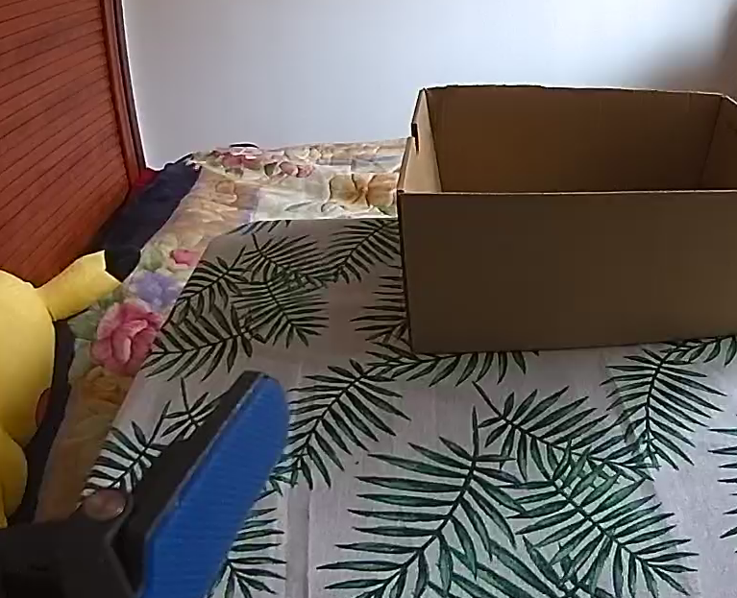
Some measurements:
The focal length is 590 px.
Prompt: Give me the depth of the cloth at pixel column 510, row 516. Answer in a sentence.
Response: The depth of the cloth at pixel column 510, row 516 is 286 mm.

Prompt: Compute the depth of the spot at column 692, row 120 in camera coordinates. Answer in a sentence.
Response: The spot at column 692, row 120 sits 491 mm from the camera.

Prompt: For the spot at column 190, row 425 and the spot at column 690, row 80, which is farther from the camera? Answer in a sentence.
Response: Out of the spot at column 190, row 425 and the spot at column 690, row 80, the one further from the camera is the spot at column 690, row 80.

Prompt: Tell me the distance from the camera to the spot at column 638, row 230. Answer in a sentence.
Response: In camera coordinates, the spot at column 638, row 230 has a depth of 325 mm.

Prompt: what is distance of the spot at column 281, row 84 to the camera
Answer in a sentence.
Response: The spot at column 281, row 84 is at a depth of 2125 mm.

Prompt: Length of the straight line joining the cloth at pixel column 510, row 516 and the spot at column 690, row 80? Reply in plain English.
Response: Straight-line distance, the cloth at pixel column 510, row 516 to the spot at column 690, row 80: 2241 mm.

